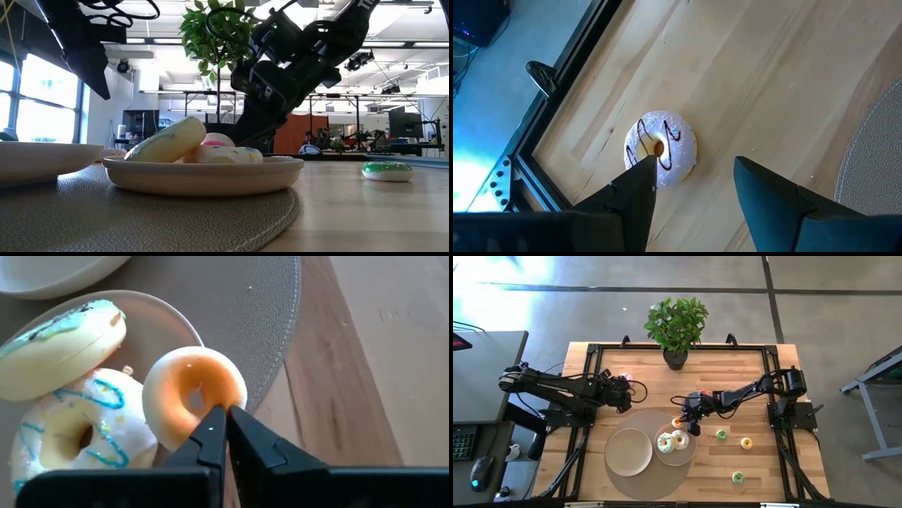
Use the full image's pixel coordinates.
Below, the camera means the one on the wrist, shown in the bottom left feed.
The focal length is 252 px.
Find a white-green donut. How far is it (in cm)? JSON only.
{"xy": [55, 348], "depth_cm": 12.6}
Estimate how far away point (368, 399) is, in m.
0.133
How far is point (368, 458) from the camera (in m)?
0.122
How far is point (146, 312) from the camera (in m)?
0.186
